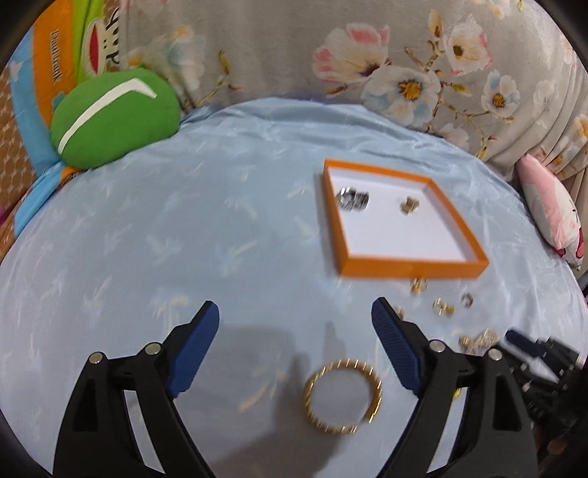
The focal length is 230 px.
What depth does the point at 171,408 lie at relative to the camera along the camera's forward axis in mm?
42

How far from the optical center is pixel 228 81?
0.458m

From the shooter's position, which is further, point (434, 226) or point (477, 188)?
point (477, 188)

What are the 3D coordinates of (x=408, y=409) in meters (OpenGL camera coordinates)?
(0.090, -0.134, -0.123)

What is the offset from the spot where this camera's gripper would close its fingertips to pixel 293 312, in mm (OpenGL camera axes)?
(0, -27, -54)

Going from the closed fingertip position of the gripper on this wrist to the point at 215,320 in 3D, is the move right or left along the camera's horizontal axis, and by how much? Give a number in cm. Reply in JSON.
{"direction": "left", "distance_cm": 3.9}

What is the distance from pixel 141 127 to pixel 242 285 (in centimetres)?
46.0

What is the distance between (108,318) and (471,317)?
0.375 m

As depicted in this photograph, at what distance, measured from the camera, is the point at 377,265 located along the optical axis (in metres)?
0.206

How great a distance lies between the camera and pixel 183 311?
0.170 m

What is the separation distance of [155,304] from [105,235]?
0.466ft

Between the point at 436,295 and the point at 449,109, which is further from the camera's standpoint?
the point at 449,109

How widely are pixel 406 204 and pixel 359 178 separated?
0.091 m

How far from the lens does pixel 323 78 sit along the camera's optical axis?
456 millimetres

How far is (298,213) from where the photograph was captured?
11.14 inches

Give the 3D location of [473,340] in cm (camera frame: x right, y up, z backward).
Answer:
(18.7, -10.5, -16.1)

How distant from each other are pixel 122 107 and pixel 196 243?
0.431 m

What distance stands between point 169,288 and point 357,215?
0.241 metres

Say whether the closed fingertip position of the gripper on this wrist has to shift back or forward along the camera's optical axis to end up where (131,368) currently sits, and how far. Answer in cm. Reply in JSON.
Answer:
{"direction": "back", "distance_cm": 7.5}

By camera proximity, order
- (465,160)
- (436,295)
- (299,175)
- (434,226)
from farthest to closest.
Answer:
(465,160) → (299,175) → (434,226) → (436,295)

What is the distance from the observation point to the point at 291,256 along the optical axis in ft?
0.756

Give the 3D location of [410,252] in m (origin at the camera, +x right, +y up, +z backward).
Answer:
(0.144, -0.017, -0.253)

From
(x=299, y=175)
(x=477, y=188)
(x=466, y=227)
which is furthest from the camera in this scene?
(x=477, y=188)

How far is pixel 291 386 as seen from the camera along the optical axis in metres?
0.139

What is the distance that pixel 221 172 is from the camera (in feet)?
1.118

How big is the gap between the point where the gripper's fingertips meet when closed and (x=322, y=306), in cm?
7.0

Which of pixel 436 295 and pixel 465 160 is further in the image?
pixel 465 160
